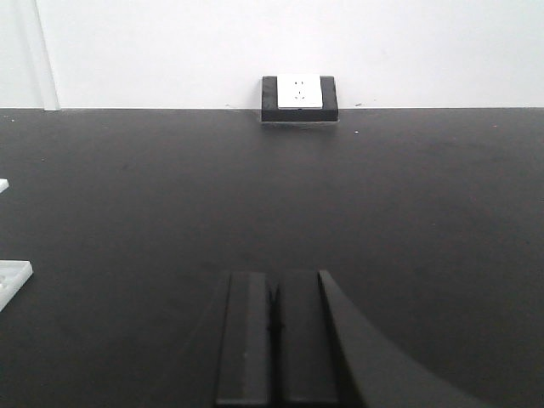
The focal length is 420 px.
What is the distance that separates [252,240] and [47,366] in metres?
0.21

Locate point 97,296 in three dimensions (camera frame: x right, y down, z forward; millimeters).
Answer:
(-151, 91, 368)

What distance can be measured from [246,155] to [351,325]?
56.9cm

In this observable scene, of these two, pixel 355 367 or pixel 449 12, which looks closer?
pixel 355 367

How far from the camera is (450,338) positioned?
0.33m

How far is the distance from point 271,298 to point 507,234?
43.4 centimetres

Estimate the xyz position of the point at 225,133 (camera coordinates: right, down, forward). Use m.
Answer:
(-0.081, -0.101, 0.739)

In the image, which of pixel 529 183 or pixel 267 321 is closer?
pixel 267 321

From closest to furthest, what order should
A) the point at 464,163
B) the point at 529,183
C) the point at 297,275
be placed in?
the point at 297,275
the point at 529,183
the point at 464,163

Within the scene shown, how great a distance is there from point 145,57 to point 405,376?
860 millimetres

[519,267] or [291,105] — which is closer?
[519,267]

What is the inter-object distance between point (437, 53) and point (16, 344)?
0.82 m

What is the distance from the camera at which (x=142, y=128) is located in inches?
30.11

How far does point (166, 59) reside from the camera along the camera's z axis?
0.83 meters

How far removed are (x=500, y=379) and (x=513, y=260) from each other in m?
0.15

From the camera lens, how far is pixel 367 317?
0.35 meters

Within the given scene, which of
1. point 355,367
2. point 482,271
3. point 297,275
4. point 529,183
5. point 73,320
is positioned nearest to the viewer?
point 355,367

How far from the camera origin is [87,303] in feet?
1.18

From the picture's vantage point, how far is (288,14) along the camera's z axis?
0.80m

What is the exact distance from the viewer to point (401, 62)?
2.753ft

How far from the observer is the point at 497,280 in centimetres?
38.6

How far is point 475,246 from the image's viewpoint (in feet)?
1.43

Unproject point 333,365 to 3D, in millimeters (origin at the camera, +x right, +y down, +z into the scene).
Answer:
(12, 33, 81)
